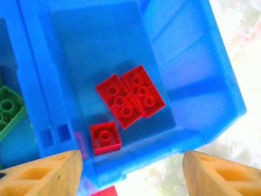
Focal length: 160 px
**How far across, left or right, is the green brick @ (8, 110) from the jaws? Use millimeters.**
Close to 136 mm to the left.

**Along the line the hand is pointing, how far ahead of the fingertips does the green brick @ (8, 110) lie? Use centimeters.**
7.4 cm from the fingertips.

